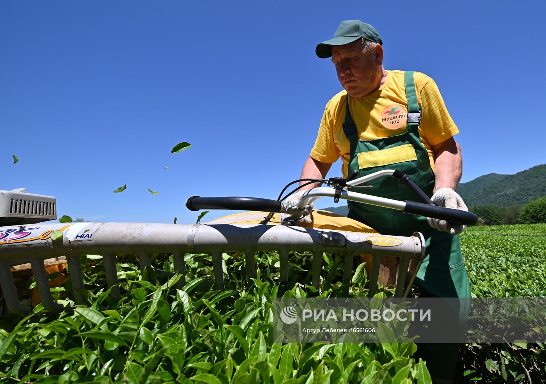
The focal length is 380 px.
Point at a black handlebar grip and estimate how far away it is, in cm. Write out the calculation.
Pixel: (233, 203)
Edges: (185, 202), (282, 205)
Size in the image = sqrt((282 - 185)^2 + (205 - 202)^2) = 97 px
Physical size: about 27.7 cm
Depth = focal length * physical size / size in the image = 380 * 27.7 / 97 = 108.5 cm
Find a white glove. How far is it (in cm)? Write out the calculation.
Pixel: (447, 203)
Edges: (447, 188), (448, 231)
Size in the image = sqrt((448 - 447)^2 + (231 - 188)^2) = 43 px
Physical size: about 14.9 cm
Depth = focal length * physical size / size in the image = 380 * 14.9 / 43 = 131.7 cm
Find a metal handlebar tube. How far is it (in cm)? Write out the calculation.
Pixel: (396, 205)
Edges: (306, 192), (476, 218)
Size in the image = sqrt((476 - 306)^2 + (218 - 192)^2) = 172 px
Physical size: about 50.6 cm
Depth = focal length * physical size / size in the image = 380 * 50.6 / 172 = 111.8 cm
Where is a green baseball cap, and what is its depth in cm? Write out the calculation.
Pixel: (348, 36)
Edges: (315, 48), (374, 28)
Size in the image = sqrt((374 - 315)^2 + (48 - 28)^2) = 62 px
Physical size: about 26.3 cm
Depth = focal length * physical size / size in the image = 380 * 26.3 / 62 = 161.2 cm
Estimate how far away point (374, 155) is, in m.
1.519
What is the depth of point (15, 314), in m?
1.075
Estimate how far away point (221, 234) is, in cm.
104.3
